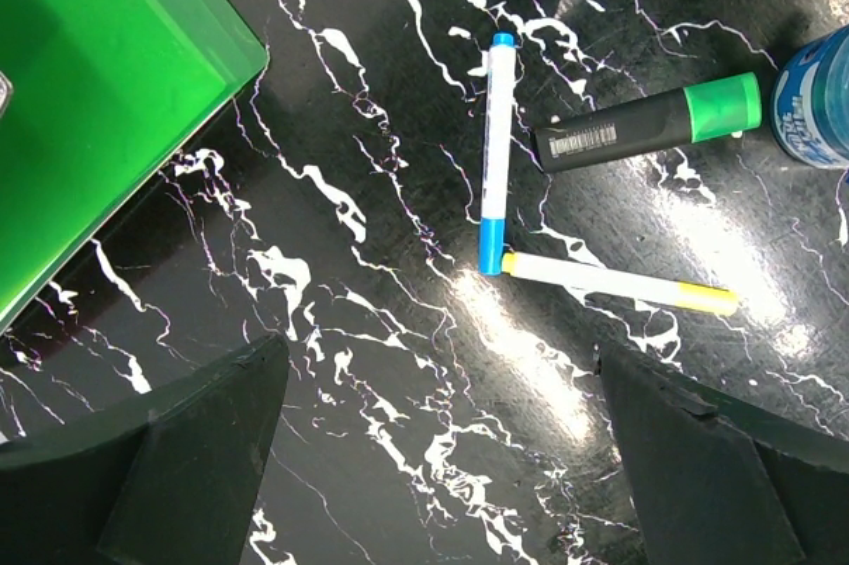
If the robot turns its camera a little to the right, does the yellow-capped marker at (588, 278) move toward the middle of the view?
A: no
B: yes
B
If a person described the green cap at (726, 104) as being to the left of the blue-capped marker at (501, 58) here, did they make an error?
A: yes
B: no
A
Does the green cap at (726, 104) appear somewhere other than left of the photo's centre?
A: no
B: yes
B
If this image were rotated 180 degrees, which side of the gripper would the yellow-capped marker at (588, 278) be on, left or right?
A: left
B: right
A
